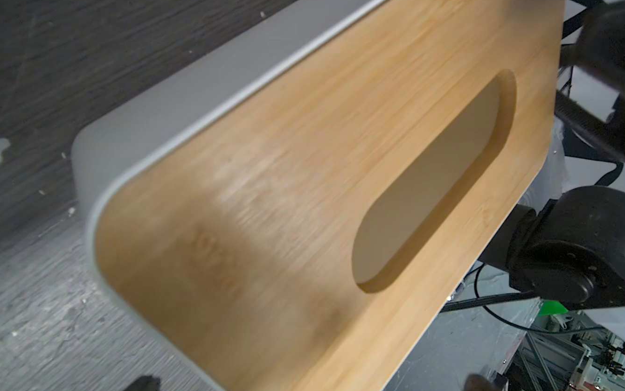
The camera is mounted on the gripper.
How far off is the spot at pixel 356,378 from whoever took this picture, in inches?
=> 4.4 in
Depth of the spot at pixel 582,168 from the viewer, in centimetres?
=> 53.9 cm
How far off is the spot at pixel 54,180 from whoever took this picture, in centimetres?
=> 12.1 cm
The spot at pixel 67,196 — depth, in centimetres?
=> 12.5 cm
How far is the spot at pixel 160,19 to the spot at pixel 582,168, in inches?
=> 25.8 in
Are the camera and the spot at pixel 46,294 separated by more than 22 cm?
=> No
